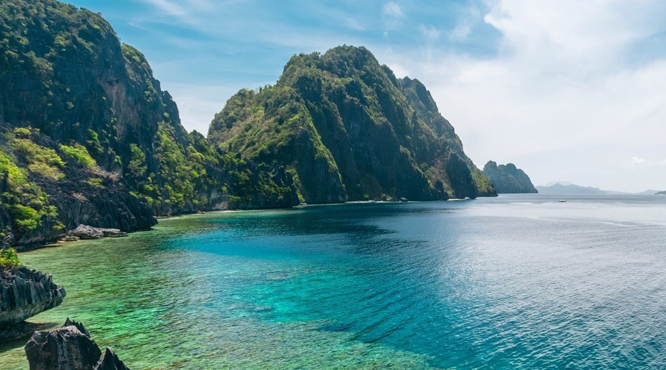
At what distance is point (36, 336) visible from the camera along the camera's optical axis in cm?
2015

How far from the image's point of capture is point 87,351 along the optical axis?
2016 centimetres

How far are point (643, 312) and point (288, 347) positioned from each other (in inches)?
1442

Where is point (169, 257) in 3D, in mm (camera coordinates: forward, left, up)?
(78372, 28636, -13260)

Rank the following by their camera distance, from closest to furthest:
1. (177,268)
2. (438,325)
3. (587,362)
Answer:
1. (587,362)
2. (438,325)
3. (177,268)

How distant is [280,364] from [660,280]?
54540mm

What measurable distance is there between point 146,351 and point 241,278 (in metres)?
28.1

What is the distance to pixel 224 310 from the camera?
46.6m

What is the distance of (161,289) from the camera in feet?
180

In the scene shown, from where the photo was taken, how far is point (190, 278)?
203 feet

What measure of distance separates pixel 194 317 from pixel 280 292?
13.0 meters

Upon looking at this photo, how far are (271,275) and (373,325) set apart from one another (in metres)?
26.2

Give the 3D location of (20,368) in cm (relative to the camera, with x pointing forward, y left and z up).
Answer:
(2998, 2106, -1263)

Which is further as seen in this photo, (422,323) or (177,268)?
(177,268)

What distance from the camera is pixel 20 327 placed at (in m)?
38.7

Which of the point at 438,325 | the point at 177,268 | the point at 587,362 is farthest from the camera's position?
the point at 177,268

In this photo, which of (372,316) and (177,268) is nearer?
(372,316)

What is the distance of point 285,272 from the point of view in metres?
66.2

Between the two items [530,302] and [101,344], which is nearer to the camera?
[101,344]

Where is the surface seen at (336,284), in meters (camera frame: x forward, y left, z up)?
(58.36, -0.63, -13.87)

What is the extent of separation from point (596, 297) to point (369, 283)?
28.2 metres

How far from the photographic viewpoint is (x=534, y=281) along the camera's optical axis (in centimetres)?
5738

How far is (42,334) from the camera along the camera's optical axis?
2028cm
